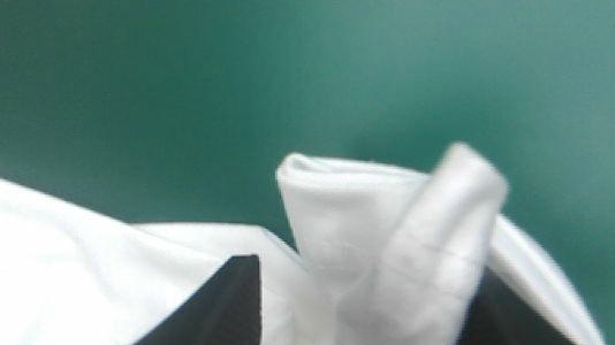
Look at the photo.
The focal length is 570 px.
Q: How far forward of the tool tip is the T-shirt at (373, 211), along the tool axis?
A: 1.5 cm forward.
